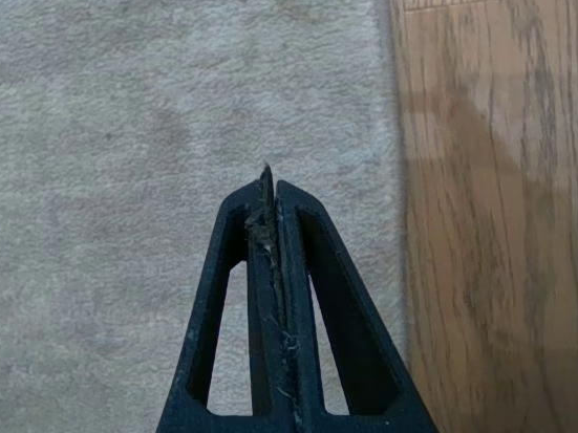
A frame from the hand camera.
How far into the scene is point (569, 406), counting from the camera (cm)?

58.6 centimeters

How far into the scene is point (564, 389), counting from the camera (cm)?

58.4 centimeters

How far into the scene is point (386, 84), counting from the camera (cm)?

53.1 centimeters

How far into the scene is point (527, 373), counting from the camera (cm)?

58.0 centimeters

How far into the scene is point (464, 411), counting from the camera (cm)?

58.1 centimeters

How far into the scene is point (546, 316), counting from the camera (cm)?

57.5 centimeters

